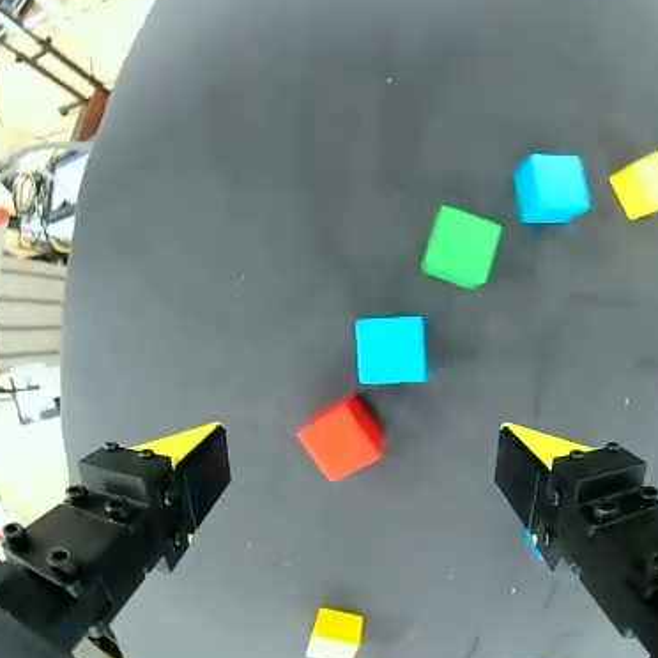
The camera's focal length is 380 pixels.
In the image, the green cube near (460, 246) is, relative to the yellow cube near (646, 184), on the left.
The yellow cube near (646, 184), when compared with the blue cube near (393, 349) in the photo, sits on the right.
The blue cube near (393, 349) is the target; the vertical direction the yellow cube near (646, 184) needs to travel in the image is down.
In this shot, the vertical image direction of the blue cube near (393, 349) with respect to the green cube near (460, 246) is down.
